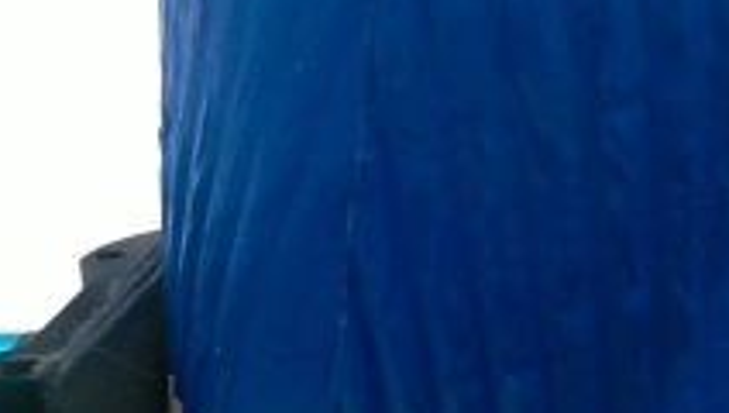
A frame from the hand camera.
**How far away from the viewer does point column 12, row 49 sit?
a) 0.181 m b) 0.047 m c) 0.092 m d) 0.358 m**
d)

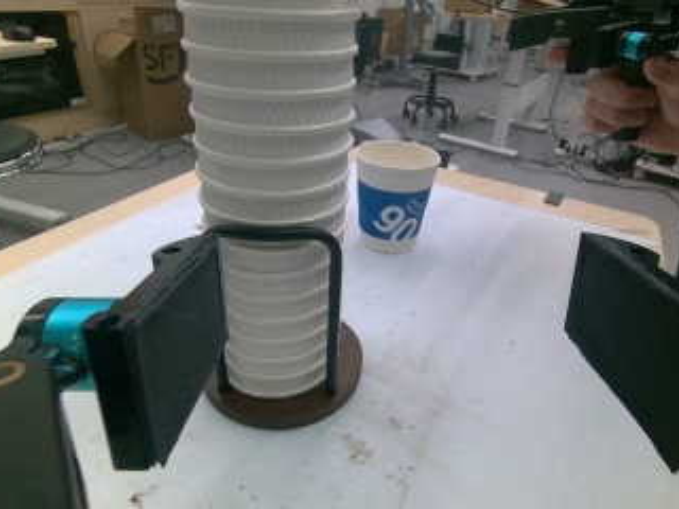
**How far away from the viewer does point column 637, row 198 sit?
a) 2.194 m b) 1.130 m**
a)

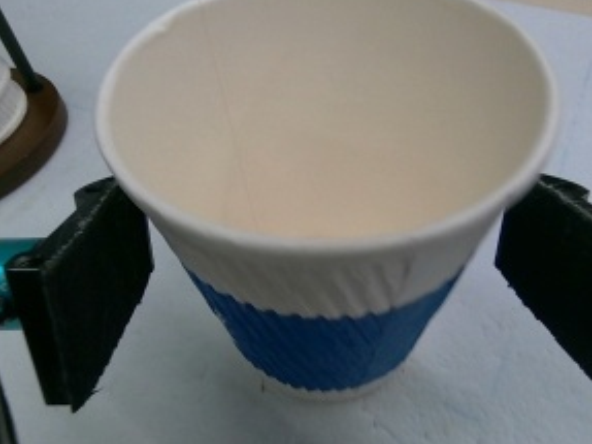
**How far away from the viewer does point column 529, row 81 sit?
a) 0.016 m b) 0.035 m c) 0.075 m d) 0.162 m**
c)

